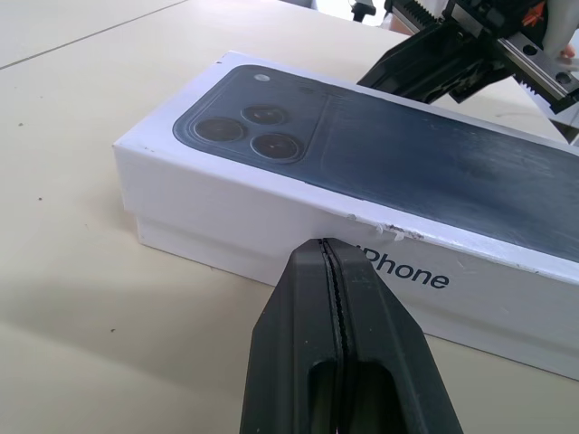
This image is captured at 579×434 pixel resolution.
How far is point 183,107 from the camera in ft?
0.389

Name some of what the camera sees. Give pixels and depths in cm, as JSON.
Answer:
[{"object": "white box", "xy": [271, 249], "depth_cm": 10.7}]

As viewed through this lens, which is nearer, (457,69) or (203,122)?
(203,122)

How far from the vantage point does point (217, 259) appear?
0.118 meters

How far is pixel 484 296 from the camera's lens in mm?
101

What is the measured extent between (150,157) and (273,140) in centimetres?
3.7

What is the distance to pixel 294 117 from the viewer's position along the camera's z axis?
12.8 centimetres

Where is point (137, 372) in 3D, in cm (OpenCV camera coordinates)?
(-4.0, 4.0, 9.2)

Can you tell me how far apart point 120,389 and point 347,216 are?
72mm

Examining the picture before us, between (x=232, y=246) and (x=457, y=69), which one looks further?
(x=457, y=69)

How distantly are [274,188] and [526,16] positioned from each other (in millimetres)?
141

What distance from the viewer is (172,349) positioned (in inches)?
3.87

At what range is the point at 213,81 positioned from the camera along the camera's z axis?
0.457ft

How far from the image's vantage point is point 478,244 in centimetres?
9.1

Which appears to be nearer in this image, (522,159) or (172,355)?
(172,355)

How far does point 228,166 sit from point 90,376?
65mm

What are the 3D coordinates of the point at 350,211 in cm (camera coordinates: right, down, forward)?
(1.5, -0.2, 9.2)

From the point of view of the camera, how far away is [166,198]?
107mm
